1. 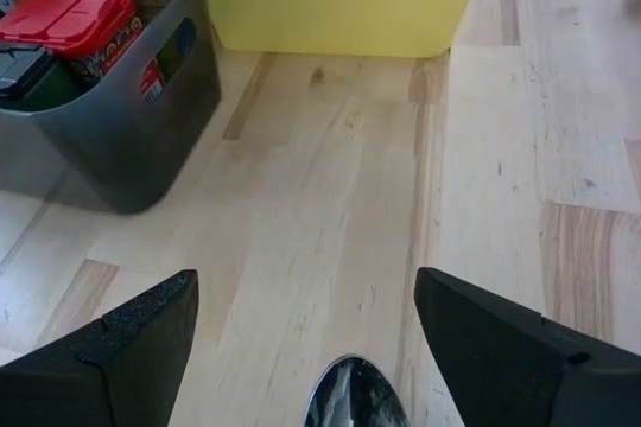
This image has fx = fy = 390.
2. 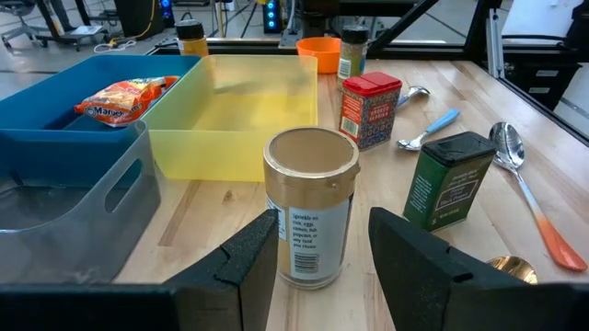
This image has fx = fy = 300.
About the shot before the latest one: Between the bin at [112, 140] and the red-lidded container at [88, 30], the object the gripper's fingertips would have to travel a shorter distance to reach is the bin.
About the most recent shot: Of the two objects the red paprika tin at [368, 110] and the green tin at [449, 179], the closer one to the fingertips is the green tin.
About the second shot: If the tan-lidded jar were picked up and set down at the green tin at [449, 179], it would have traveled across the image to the right.
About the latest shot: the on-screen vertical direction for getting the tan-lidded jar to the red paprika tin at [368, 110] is up
